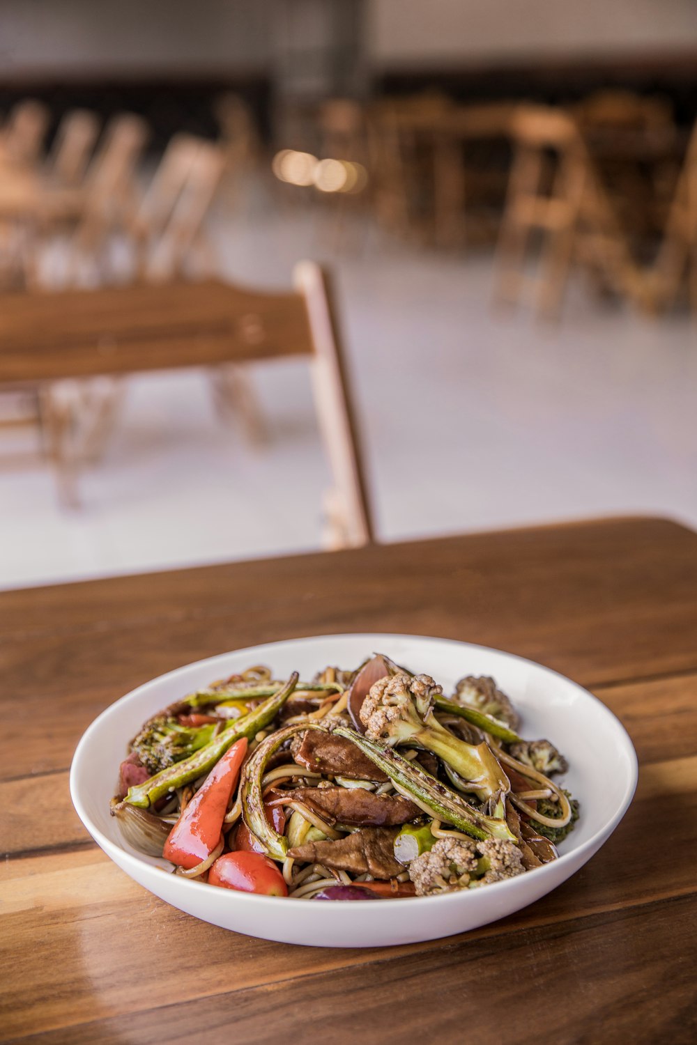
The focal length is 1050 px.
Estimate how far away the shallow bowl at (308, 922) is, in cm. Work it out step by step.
Edge pixels: (69, 791), (635, 791)
Real size: about 27.5 cm
Size in pixels = 635 - 69 = 566 px
Depth = focal length * real size / size in pixels = 1050 * 27.5 / 566 = 51.0 cm
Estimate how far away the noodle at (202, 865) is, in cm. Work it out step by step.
Edge pixels: (175, 873), (224, 838)
Real size: about 2.6 cm
Size in pixels = sqrt((224 - 175)^2 + (873 - 838)^2) = 60 px
Depth = focal length * real size / size in pixels = 1050 * 2.6 / 60 = 45.5 cm
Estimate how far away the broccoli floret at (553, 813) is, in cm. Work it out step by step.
Edge pixels: (556, 798), (556, 846)
Real size: about 2.2 cm
Size in pixels = 846 - 798 = 48 px
Depth = focal length * real size / size in pixels = 1050 * 2.2 / 48 = 48.1 cm
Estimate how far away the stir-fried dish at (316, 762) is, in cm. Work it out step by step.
Edge pixels: (110, 803), (568, 765)
Real size: about 20.3 cm
Size in pixels = sqrt((568 - 110)^2 + (803 - 765)^2) = 460 px
Depth = focal length * real size / size in pixels = 1050 * 20.3 / 460 = 46.3 cm
